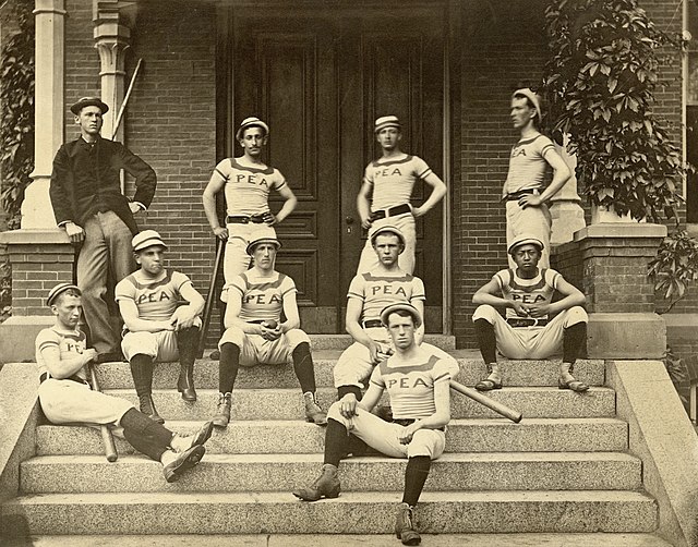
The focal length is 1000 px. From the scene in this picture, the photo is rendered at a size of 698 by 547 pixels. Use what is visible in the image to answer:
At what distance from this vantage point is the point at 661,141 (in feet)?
28.2

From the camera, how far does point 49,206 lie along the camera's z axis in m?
8.72

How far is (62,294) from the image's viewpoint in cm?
722

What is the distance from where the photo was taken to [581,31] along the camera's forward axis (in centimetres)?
857

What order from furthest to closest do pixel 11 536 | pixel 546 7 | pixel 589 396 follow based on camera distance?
pixel 546 7 → pixel 589 396 → pixel 11 536

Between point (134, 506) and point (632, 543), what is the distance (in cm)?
315

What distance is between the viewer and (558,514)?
6422 mm

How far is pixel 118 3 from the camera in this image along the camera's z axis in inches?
400

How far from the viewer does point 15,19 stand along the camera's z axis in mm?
10828

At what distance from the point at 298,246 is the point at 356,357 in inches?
138

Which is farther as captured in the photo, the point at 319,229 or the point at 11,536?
the point at 319,229

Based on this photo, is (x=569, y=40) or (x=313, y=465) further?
(x=569, y=40)

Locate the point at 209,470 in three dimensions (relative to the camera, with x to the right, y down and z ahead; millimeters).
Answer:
(-934, 1323, 6723)

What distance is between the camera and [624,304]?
8359mm

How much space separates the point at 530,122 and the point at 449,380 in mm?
2686

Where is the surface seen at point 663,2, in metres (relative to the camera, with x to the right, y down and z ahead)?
(3.33, -2.87, 10.59)

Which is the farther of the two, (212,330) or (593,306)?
(212,330)

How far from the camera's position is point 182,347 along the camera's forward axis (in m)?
7.49

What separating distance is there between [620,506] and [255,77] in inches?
238

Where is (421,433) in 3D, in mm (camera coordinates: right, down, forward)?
(466, 1027, 6434)

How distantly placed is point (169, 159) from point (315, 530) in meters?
5.28

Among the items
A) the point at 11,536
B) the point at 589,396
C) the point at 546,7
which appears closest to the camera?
the point at 11,536

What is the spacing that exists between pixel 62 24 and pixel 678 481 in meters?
6.50
